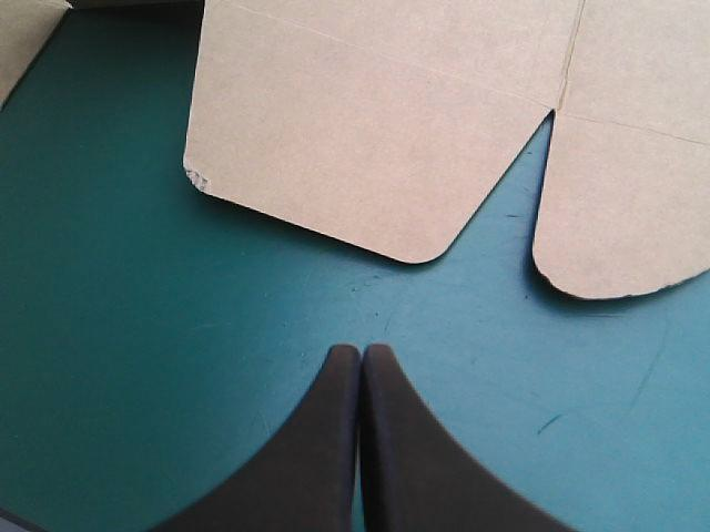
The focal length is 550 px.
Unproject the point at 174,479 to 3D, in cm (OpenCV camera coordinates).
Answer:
(-7.0, 9.4, 21.6)

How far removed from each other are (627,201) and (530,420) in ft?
0.350

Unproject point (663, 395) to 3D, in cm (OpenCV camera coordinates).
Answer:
(12.1, 6.0, 21.5)

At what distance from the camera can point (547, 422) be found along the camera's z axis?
8.43 inches

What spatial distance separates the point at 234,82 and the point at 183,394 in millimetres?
152

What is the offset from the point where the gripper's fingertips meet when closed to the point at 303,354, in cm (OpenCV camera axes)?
(-2.3, 1.6, 10.9)

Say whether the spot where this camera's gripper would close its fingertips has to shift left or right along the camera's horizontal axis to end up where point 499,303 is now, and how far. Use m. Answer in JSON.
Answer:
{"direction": "right", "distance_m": 0.061}

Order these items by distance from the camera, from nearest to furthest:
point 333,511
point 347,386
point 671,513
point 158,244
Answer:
point 333,511 < point 347,386 < point 671,513 < point 158,244

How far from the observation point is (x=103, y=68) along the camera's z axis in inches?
11.80

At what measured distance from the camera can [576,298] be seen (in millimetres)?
233

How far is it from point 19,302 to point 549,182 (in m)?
0.247

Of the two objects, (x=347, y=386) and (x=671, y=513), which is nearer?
(x=347, y=386)

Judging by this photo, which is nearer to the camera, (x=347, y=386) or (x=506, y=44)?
(x=347, y=386)

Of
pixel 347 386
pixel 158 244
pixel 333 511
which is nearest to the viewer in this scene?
pixel 333 511

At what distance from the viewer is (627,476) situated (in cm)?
20.5

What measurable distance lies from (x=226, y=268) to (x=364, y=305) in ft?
0.214

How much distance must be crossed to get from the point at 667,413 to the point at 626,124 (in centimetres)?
13.1

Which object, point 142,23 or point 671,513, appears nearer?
point 671,513

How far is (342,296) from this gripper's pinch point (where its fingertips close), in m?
0.118

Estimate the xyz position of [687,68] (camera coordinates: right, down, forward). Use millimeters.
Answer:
(163, -84, 270)

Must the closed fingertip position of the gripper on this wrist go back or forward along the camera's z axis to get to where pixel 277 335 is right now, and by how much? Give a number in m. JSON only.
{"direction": "forward", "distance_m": 0.113}

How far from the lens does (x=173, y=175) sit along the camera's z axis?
0.889ft

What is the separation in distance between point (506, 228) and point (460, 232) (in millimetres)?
20

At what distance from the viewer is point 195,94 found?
0.898 ft

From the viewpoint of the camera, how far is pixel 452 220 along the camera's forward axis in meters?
0.249

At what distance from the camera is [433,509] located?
0.064m

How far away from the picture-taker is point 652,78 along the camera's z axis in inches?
10.62
